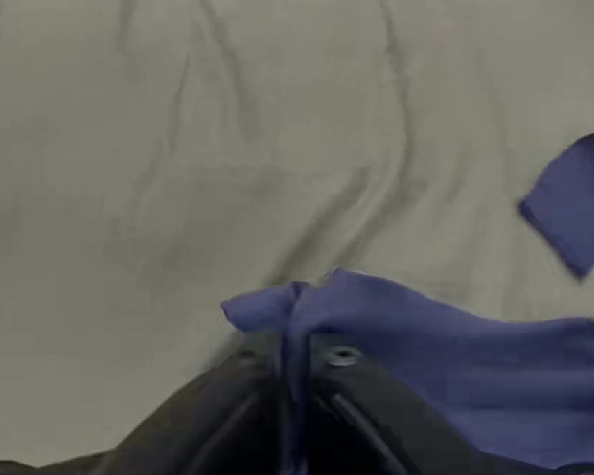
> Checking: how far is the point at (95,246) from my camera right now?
Approximately 244 mm.
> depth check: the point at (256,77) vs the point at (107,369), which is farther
The point at (256,77).
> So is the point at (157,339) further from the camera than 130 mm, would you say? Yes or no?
Yes.
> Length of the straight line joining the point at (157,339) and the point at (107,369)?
Approximately 33 mm.
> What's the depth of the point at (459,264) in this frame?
Approximately 284 mm.
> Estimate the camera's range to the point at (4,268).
Approximately 222 mm.
